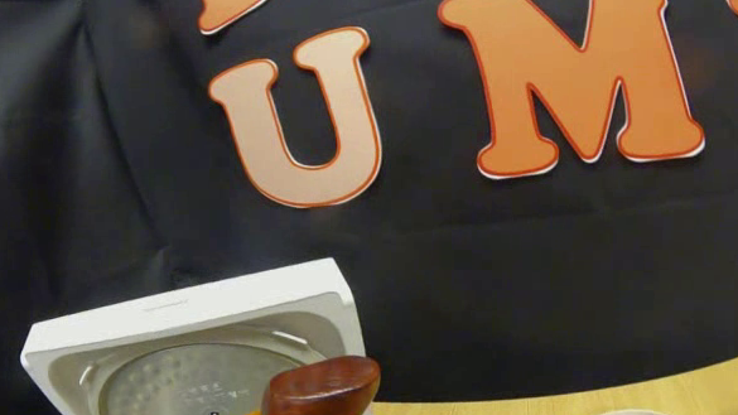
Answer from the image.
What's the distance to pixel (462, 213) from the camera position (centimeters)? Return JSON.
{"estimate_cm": 63.3}
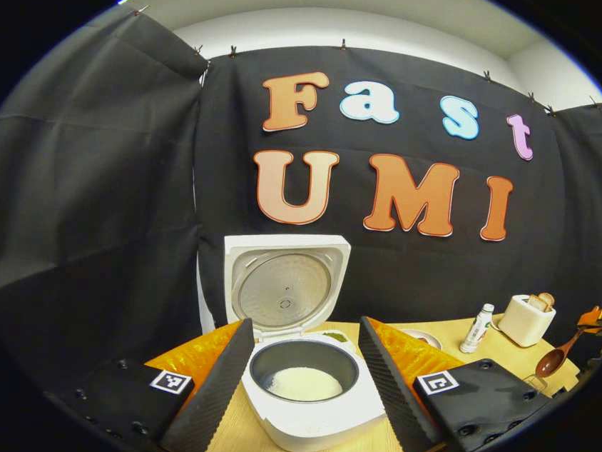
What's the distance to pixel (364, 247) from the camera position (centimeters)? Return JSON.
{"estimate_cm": 78.1}
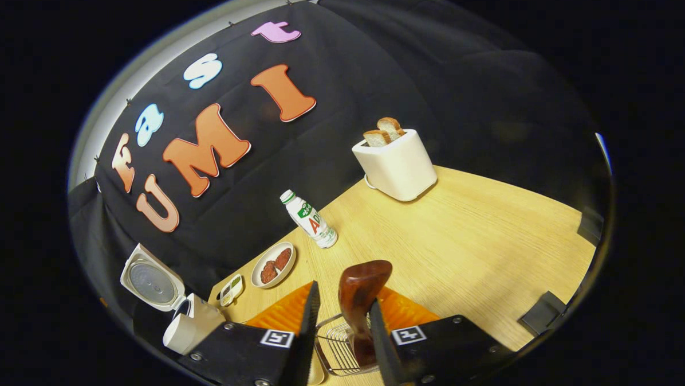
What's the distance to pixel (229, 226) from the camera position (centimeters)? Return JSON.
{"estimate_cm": 71.9}
